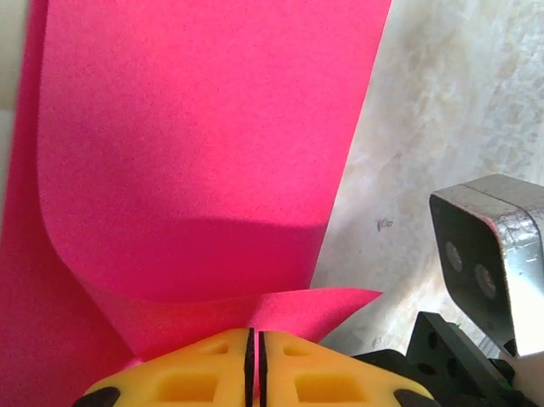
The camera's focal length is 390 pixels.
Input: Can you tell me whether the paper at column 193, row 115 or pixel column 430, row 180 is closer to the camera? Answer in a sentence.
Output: The nearer to the camera, of the paper at column 193, row 115 and pixel column 430, row 180, is the paper at column 193, row 115.
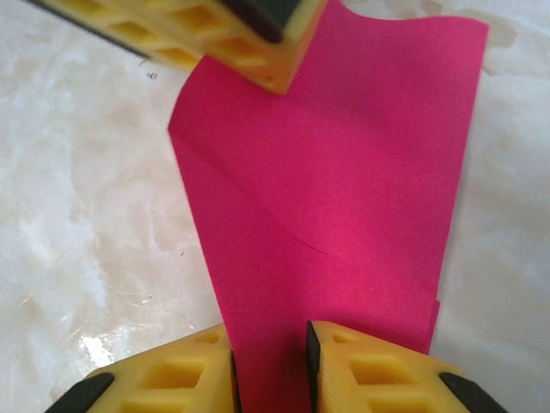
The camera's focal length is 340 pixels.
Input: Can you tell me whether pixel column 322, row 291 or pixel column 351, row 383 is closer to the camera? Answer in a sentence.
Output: The nearer to the camera, of pixel column 322, row 291 and pixel column 351, row 383, is pixel column 351, row 383.
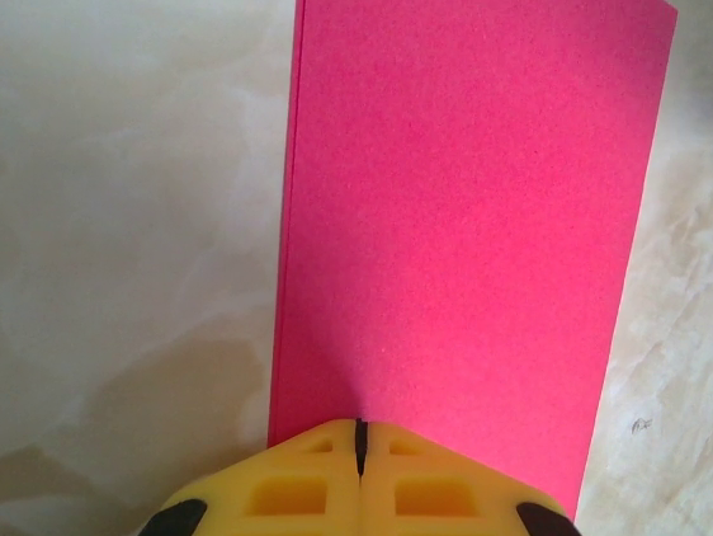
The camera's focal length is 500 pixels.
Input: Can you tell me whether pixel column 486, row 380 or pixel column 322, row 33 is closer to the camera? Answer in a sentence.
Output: The nearer to the camera, of pixel column 486, row 380 and pixel column 322, row 33, is pixel column 322, row 33.
